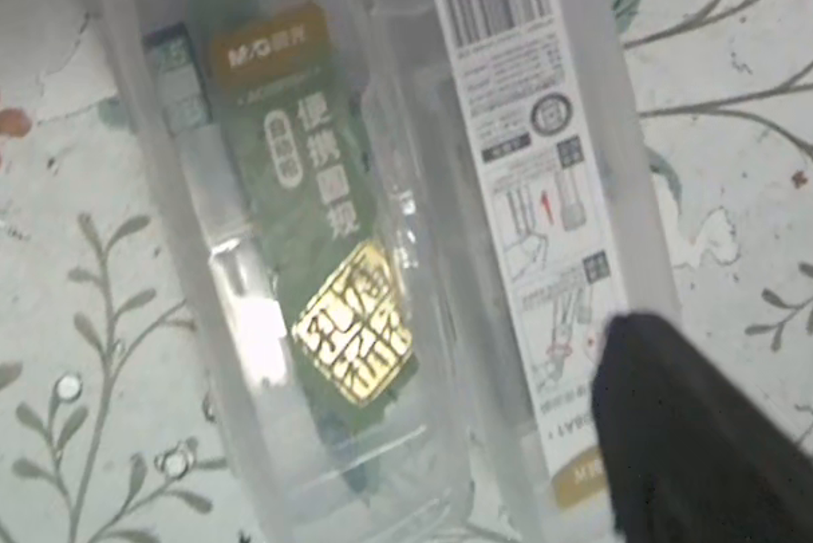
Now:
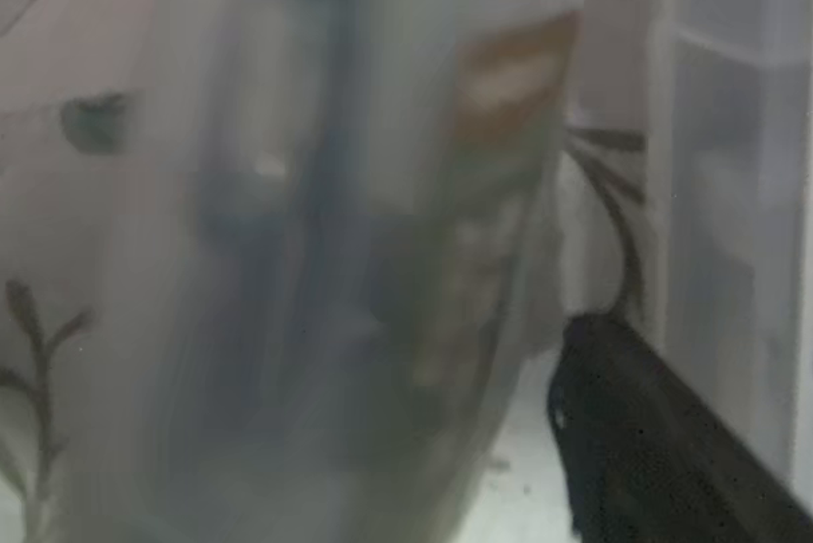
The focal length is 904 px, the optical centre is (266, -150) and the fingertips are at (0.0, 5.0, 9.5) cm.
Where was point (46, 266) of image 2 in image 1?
[100, 199]
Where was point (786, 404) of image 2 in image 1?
[474, 179]
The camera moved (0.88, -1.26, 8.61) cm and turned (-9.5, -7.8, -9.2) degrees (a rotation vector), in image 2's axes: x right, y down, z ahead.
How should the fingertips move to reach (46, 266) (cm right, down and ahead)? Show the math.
Match in image 1: (100, 199)
Lens distortion: small
Without the rotation = (100, 199) rotated by (9.5, 7.8, 9.2) degrees = (191, 12)
Parallax in y = 12 − 266 = -254 px
Pixels from centre = 12 − (-150) = 162 px
Depth = (focal length × move down − pixels from centre × move ahead) ÷ parallax = (904 × (-1.26) − 162 × 8.61) ÷ (-254) = (-1139.04 − 1394.82) ÷ (-254) = -2533.86 ÷ (-254) = 10.0 cm
Right of the camera ≈ -2.4 cm
Down from the camera ≈ 4.3 cm
From the fingertips = (right, down, depth) − fingertips = (-2.4, 4.3, 10.0) − (0.0, 5.0, 9.5) = (-2.4, -0.7, 0.5) cm
Would closing now pinch that exact spot? maybe
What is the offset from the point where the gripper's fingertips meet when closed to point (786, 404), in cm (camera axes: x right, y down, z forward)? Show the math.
Match in image 1: (474, 179)
Lens distortion: small
Without the rotation = (474, 179) rotated by (9.5, 7.8, 9.2) degrees = (551, 65)
Parallax in y = 65 − 404 = -339 px
Pixels from centre = 65 − (-150) = 215 px
Depth = (focal length × move down − pixels from centre × move ahead) ÷ parallax = (904 × (-1.26) − 215 × 8.61) ÷ (-339) = (-1139.04 − 1851.15) ÷ (-339) = -2990.19 ÷ (-339) = 8.8 cm
Right of the camera ≈ 5.1 cm
Down from the camera ≈ 5.1 cm
From the fingertips = (right, down, depth) − fingertips = (5.1, 5.1, 8.8) − (0.0, 5.0, 9.5) = (5.1, 0.1, -0.7) cm
Would closing now pinch that exact spot? no
